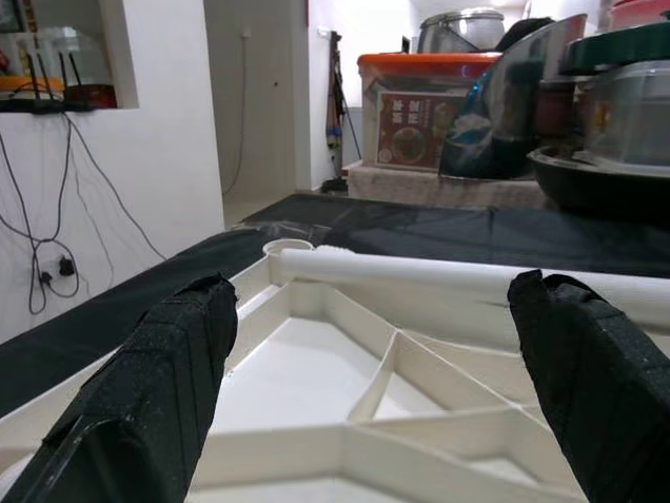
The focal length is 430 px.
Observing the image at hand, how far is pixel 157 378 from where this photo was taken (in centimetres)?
6.4

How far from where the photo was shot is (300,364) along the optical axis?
0.307 metres

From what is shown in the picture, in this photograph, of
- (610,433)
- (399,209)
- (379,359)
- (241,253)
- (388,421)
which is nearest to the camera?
(610,433)

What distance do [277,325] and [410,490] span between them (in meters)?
0.179

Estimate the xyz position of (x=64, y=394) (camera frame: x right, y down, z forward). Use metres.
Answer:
(-0.150, 0.080, 0.238)

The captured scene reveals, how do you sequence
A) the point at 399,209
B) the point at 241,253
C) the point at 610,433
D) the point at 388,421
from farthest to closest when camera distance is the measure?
1. the point at 399,209
2. the point at 241,253
3. the point at 388,421
4. the point at 610,433

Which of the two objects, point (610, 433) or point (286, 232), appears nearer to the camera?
point (610, 433)

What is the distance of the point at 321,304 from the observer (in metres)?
0.368

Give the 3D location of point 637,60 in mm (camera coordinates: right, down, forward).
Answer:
(422, -266, 588)

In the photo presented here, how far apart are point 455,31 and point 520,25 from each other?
45.0cm

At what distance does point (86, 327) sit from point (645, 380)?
39.2 centimetres

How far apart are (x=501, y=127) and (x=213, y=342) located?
0.970m

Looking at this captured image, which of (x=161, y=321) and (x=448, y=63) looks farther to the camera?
(x=448, y=63)

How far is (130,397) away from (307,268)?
313mm

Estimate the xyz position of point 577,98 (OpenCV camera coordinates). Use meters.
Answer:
(0.517, -0.325, 0.897)

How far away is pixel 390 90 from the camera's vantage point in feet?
3.216

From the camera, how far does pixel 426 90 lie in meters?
0.951

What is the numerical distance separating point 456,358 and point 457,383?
29 millimetres

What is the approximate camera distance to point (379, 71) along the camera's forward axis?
98.0cm

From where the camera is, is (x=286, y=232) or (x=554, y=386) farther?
(x=286, y=232)

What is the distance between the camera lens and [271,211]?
0.686 m

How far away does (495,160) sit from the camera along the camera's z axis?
3.095 ft

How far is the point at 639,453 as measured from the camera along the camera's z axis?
2.48 inches
